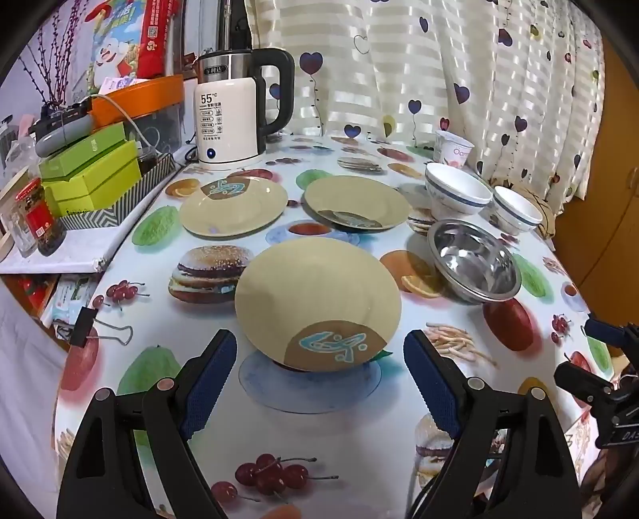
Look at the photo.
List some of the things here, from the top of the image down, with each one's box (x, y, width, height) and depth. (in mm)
white electric kettle: [194, 48, 101, 122]; 376 mm
white paper cup: [433, 130, 41, 38]; 508 mm
white bowl: [425, 162, 67, 58]; 281 mm
beige plate: [179, 176, 109, 62]; 317 mm
beige plate: [304, 176, 107, 54]; 343 mm
white bowl: [494, 186, 49, 49]; 303 mm
stainless steel bowl: [428, 220, 93, 83]; 265 mm
beige plate: [235, 237, 166, 134]; 220 mm

